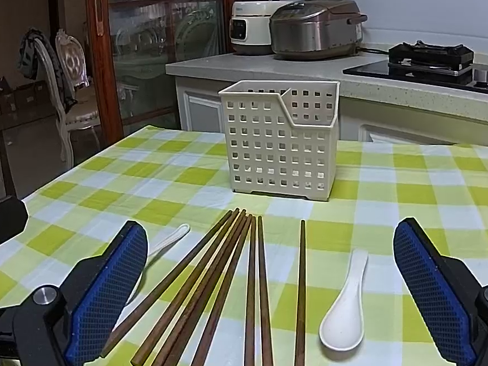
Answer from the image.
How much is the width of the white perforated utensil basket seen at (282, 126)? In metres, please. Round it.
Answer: 0.15 metres
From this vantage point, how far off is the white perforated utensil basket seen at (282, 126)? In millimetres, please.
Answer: 433 millimetres
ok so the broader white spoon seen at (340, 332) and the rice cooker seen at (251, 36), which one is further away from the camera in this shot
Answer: the rice cooker
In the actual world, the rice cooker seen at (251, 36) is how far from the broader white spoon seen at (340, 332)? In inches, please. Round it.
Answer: 48 inches
